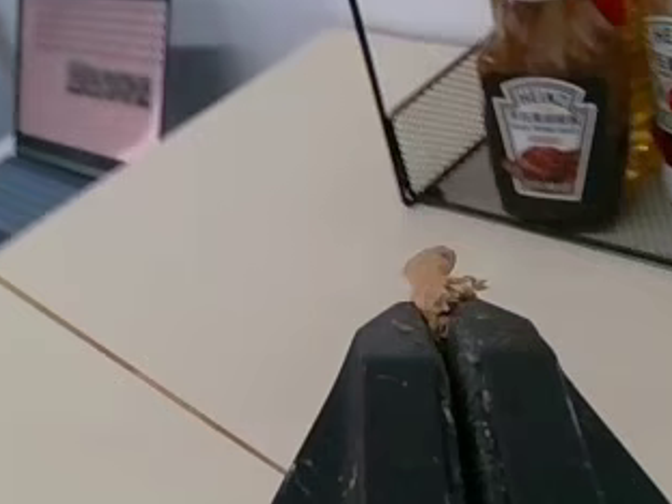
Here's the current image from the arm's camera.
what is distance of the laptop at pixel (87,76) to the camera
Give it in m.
1.065 metres
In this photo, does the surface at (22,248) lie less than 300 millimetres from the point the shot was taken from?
No
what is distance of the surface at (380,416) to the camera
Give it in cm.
7.0 centimetres
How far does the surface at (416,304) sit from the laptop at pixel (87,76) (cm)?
104.4 centimetres
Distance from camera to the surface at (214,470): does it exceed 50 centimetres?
No
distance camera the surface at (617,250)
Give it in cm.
45.4 centimetres
